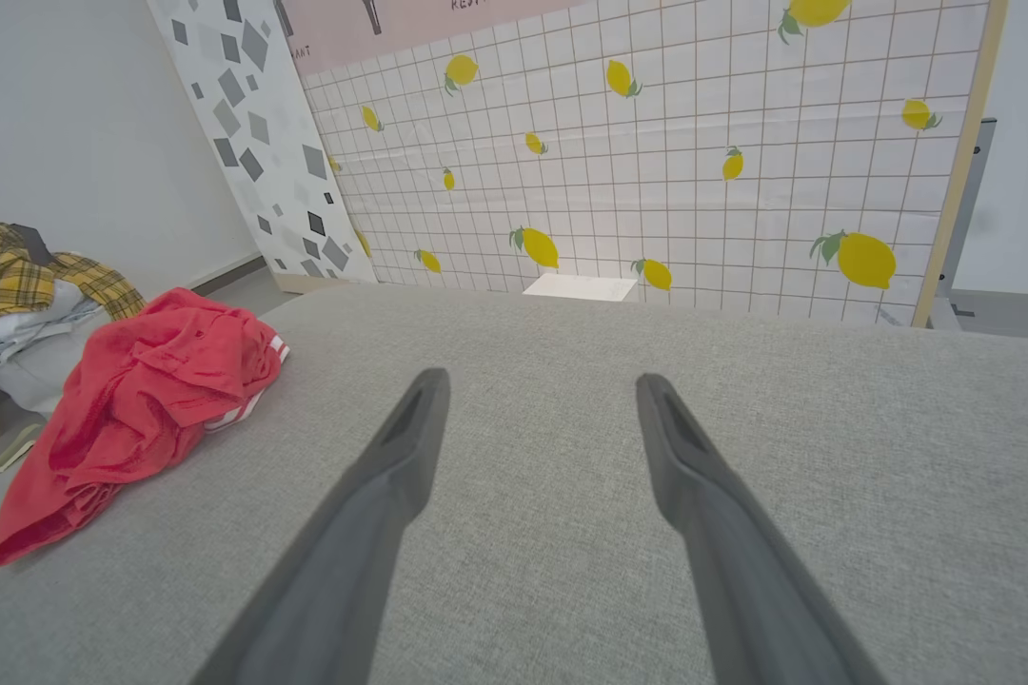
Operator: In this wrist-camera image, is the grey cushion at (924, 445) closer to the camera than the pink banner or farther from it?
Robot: closer
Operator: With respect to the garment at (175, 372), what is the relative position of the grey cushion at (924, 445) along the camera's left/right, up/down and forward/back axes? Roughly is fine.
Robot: right by 43 centimetres / down by 3 centimetres / back by 9 centimetres
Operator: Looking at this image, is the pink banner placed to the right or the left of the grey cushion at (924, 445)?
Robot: left
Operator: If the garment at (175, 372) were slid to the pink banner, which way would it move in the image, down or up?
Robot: up
